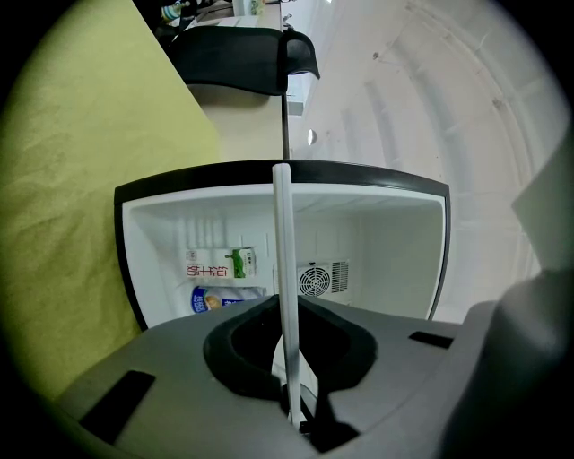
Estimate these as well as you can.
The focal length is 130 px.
- Let me know the depth of point 256,290. Report lengths in mm. Just the number.
= 208
- Taking depth into account, what's the distance between point 363,194 and point 213,142 (mm)? Just the number.
= 507
- Which is farther out, point 382,305 or point 354,194?
= point 382,305
